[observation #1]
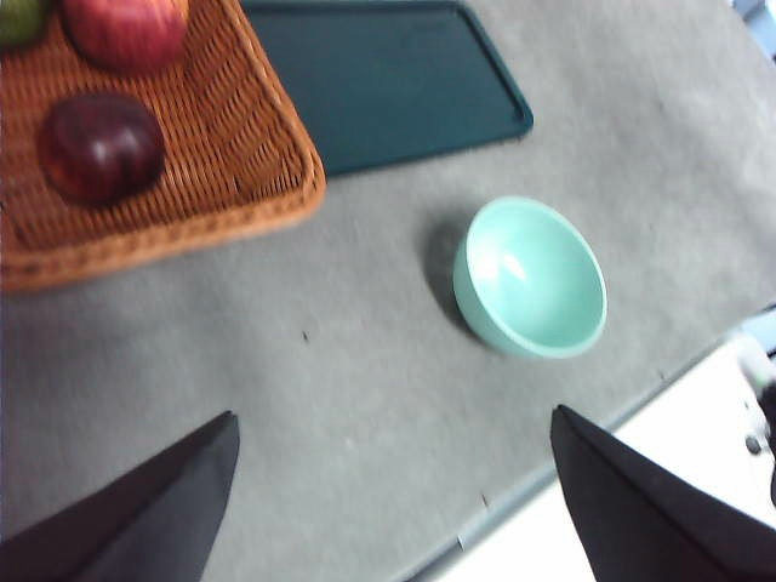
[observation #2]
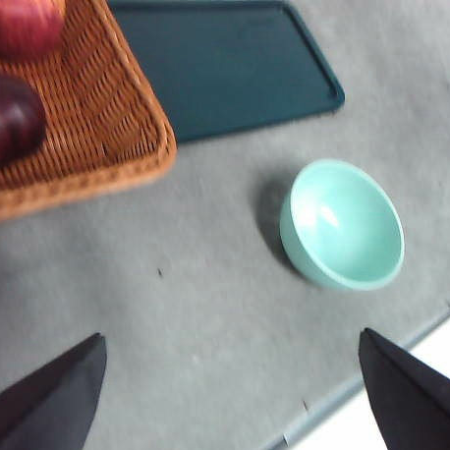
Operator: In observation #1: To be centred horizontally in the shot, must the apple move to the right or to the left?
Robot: right
